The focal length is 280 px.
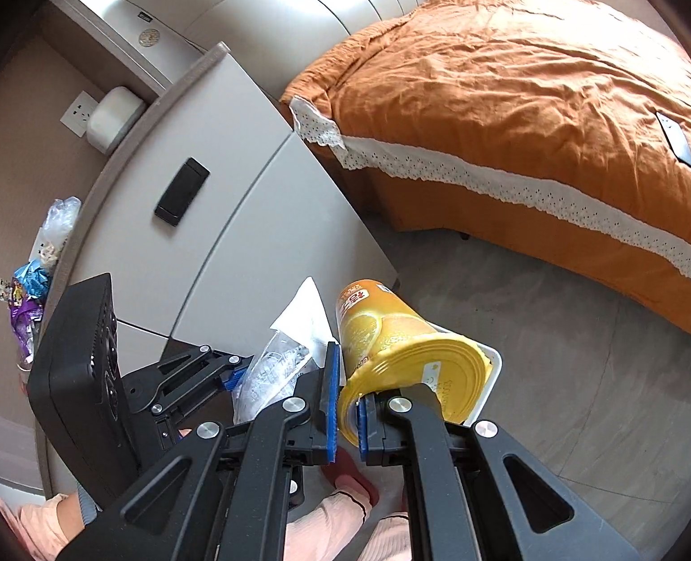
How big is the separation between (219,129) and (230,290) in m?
0.21

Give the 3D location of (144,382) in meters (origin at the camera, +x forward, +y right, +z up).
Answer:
(0.129, -0.126, -0.063)

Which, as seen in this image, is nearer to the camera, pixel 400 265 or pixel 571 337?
pixel 571 337

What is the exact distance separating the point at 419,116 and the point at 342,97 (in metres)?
0.20

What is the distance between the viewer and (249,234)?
1.139 ft

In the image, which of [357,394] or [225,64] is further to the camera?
[225,64]

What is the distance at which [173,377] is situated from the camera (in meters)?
0.14

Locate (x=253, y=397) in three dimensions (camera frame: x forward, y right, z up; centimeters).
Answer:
(13.8, -5.2, -6.5)

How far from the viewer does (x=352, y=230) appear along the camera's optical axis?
532mm

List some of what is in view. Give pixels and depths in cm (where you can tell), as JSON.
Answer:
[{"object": "table", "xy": [240, 171], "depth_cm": 30.3}, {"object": "white bin", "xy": [494, 372]}, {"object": "yellow paper cup", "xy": [393, 350], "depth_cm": 7.8}, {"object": "grey floor", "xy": [550, 350], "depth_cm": 57.8}]

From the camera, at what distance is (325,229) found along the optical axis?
469 mm

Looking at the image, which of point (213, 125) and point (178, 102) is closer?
point (178, 102)

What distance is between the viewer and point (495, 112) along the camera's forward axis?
0.34 m

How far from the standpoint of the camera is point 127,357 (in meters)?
0.24

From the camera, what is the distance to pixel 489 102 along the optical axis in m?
0.35

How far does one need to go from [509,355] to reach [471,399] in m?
0.69

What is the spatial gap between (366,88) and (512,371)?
77.5 cm

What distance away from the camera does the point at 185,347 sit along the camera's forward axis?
0.31 metres
